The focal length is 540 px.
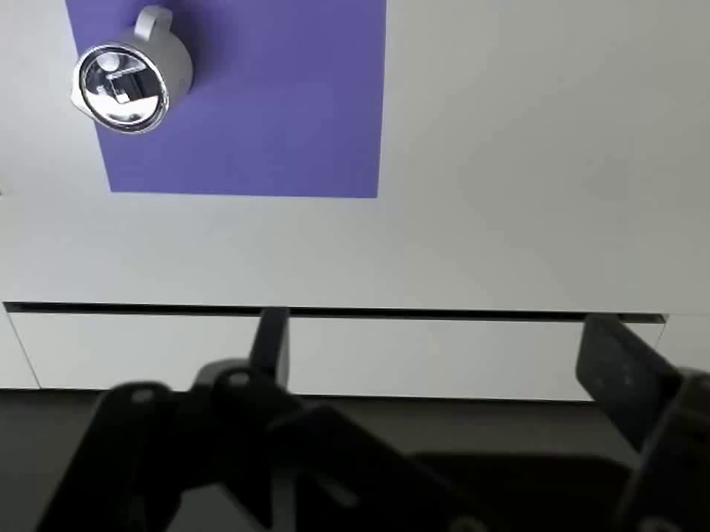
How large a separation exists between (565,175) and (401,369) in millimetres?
366

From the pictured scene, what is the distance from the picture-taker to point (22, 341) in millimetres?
799

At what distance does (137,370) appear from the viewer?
831 mm

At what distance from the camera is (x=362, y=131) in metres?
0.620

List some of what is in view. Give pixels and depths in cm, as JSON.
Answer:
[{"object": "cup", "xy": [177, 67], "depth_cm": 52.6}]

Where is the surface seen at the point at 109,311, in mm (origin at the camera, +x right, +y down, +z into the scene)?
(-355, 66, 773)

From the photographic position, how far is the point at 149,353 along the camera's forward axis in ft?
2.661

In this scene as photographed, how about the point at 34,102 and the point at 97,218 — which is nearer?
the point at 34,102

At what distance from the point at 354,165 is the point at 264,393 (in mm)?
552

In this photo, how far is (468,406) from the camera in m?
0.869

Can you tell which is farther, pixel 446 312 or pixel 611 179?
pixel 446 312

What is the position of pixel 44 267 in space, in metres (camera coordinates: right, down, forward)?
(-0.424, 0.003, 0.726)

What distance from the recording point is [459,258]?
71.5cm

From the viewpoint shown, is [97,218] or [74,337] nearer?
[97,218]

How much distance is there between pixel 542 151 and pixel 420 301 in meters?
0.253

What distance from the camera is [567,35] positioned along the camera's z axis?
565 millimetres

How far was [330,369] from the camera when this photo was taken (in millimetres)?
830

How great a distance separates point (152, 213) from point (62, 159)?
12.0 cm
